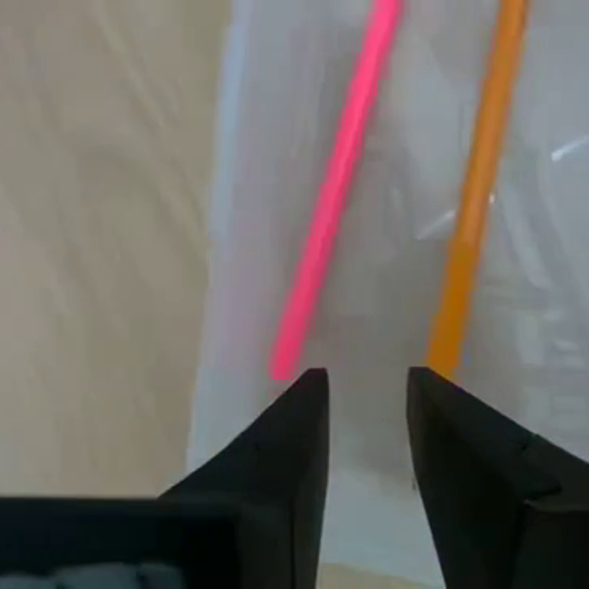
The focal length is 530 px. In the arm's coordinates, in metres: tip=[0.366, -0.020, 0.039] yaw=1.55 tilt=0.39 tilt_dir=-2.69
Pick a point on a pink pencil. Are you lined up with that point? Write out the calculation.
Pink pencil: pixel (337, 180)
Where the gripper would land: (380, 360)
Gap right in the picture ≈ -0.012 m
Gap up in the picture ≈ 0.052 m
Picture right, in the arm's axes = (cos(yaw), sin(yaw)) = (cos(1.55), sin(1.55)) = (0.021, 1.000)
Picture up, in the arm's axes = (-sin(yaw), cos(yaw)) = (-1.000, 0.021)
Move = gap right × picture right + gap up × picture up = -0.012 × (0.021, 1.000) + 0.052 × (-1.000, 0.021) = (-0.052, -0.011) m
New position = tip + move = (0.366, -0.020) + (-0.052, -0.011) = (0.314, -0.031) m
Distance to move = √((-0.052)² + (-0.011)²) = 0.053 m
Lined up (within 0.02 m)? 0.053 ≥ 0.02, so no
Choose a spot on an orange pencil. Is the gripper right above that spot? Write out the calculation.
Orange pencil: pixel (476, 180)
Where the gripper would land: (380, 360)
Gap right in the picture ≈ 0.027 m
Gap up in the picture ≈ 0.051 m
Picture right, in the arm's axes = (cos(yaw), sin(yaw)) = (cos(1.55), sin(1.55)) = (0.021, 1.000)
Picture up, in the arm's axes = (-sin(yaw), cos(yaw)) = (-1.000, 0.021)
Move = gap right × picture right + gap up × picture up = 0.027 × (0.021, 1.000) + 0.051 × (-1.000, 0.021) = (-0.050, 0.028) m
New position = tip + move = (0.366, -0.020) + (-0.050, 0.028) = (0.316, 0.008) m
Distance to move = √((-0.050)² + 0.028²) = 0.057 m
Lined up (within 0.02 m)? 0.057 ≥ 0.02, so no
